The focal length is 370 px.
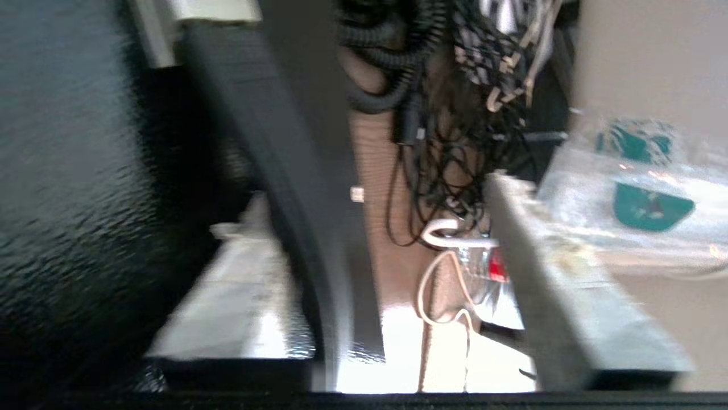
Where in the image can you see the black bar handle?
(273, 142)

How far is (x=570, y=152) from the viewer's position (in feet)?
1.566
